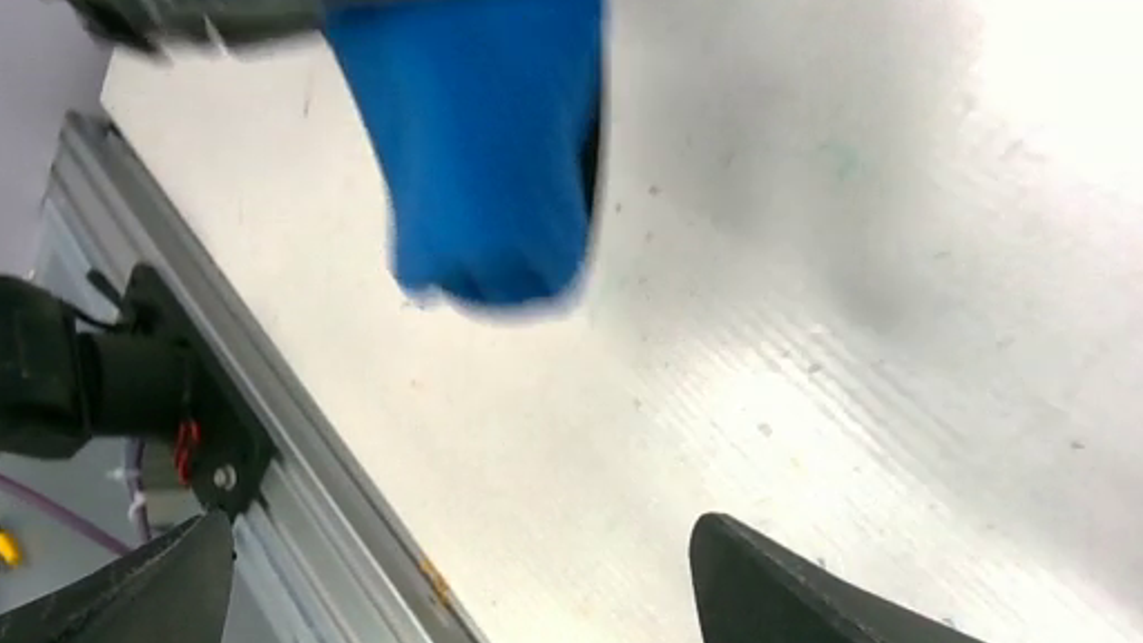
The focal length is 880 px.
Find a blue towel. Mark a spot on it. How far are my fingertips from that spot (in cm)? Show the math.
Where the fingertips would meet: pixel (460, 532), depth ≈ 14.9 cm
Blue towel: pixel (474, 88), depth ≈ 17.9 cm
Forward = object depth − fingertip depth = 17.9 − 14.9 = 3.0 cm
Right of the fingertips ≈ 0.3 cm
Down from the fingertips ≈ -8.7 cm
Distance = √(forward² + right² + down²) = √(3.0² + 0.3² + (-8.7)²) = 9.2 cm
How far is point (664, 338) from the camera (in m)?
0.311
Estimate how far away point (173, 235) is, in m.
0.574
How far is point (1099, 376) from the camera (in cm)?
21.9
